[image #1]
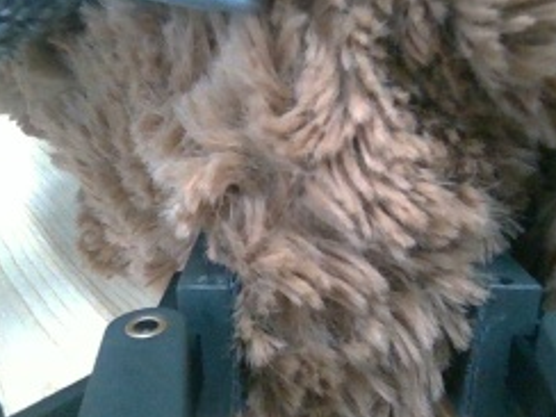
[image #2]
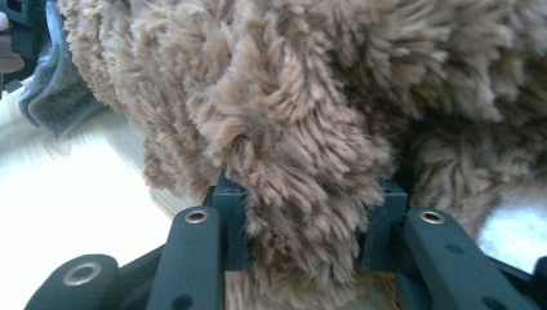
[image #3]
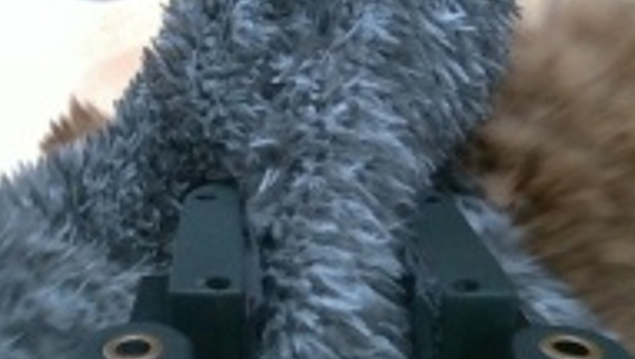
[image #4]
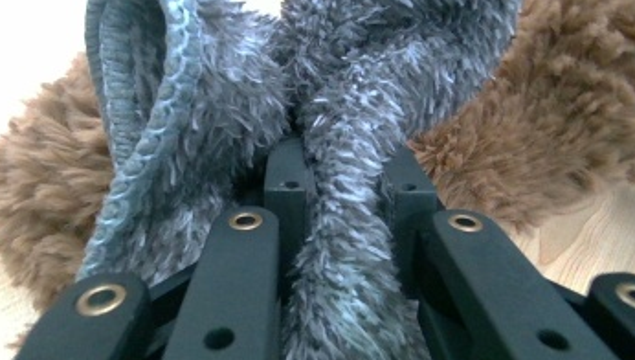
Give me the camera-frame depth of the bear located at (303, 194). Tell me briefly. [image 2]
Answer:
7.3 cm from the camera.
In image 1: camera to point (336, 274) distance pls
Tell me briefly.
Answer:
Around 7.3 cm.
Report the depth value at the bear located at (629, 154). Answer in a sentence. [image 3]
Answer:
I'd say 15.8 cm.
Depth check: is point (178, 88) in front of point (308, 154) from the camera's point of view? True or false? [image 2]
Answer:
false
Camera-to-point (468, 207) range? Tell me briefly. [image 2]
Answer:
8.0 cm, roughly.
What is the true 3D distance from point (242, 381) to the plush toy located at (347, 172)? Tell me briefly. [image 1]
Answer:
Roughly 3.8 cm.
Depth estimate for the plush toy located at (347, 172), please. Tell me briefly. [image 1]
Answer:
Somewhere near 7.1 cm.
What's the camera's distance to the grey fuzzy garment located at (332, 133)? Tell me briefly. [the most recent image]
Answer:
About 9.3 cm.
